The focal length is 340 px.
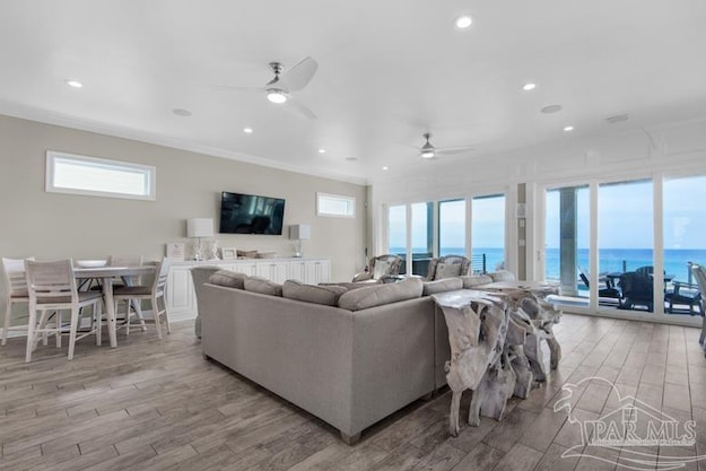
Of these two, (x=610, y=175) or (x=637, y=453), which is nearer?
(x=637, y=453)

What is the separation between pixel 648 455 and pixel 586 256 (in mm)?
4384

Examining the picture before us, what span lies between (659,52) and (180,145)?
5965 millimetres

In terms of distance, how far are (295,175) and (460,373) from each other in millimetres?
5810

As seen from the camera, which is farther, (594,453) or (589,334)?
(589,334)

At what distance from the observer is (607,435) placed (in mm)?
2015

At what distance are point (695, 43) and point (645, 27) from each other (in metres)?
0.63

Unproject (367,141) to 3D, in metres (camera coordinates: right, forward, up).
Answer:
(0.24, 5.45, 1.51)

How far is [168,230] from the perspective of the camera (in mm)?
5340

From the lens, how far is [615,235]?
525 centimetres

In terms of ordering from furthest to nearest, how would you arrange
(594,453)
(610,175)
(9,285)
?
1. (610,175)
2. (9,285)
3. (594,453)

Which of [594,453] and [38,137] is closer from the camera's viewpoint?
[594,453]

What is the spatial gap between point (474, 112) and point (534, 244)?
2.90 metres

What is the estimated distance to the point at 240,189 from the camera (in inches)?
245

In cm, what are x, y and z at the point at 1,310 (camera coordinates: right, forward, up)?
(-421, 409, -89)

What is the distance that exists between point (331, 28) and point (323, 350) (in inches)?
92.0

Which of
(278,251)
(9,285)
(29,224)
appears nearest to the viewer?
(9,285)

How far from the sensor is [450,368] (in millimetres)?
2080

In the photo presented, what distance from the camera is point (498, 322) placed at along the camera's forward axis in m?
2.10

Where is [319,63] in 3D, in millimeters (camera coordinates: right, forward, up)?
(-305, 3072, 1556)

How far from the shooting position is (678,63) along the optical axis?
3099 millimetres

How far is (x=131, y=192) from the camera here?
16.5 ft

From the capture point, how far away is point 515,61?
120 inches
